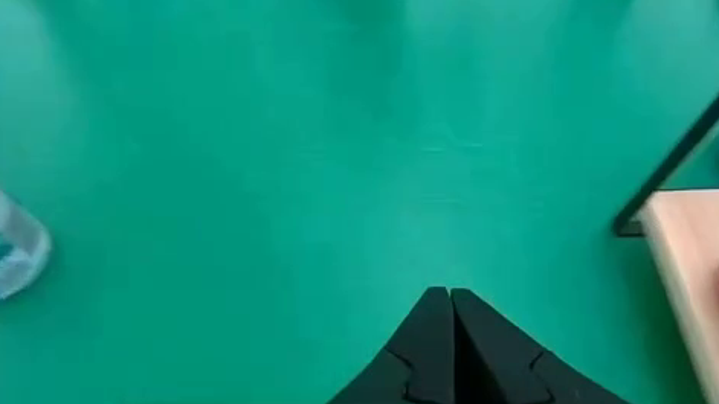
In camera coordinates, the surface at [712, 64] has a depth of 41.3 centimeters.
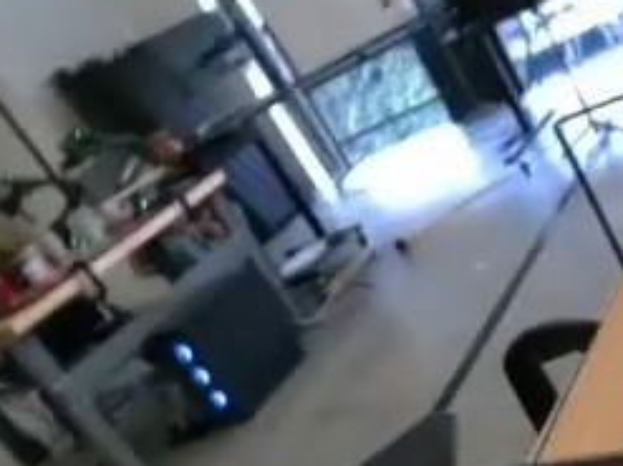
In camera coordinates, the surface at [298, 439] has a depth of 266.0 centimeters.
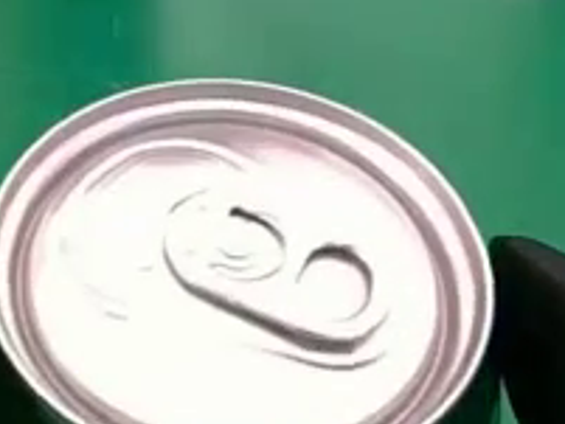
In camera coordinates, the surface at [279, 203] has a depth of 10.5 centimeters.
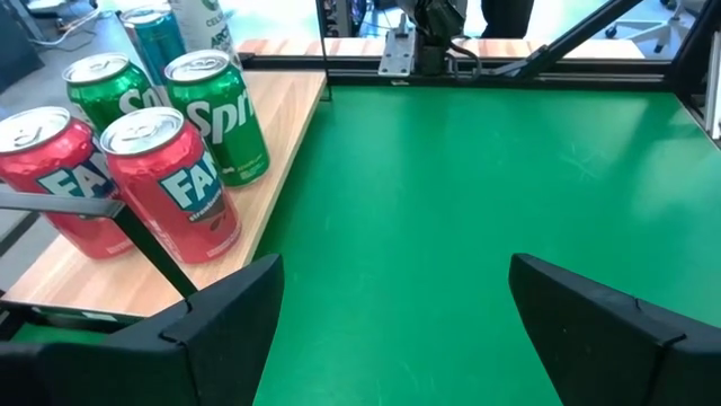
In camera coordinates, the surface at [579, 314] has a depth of 7.7 centimeters.
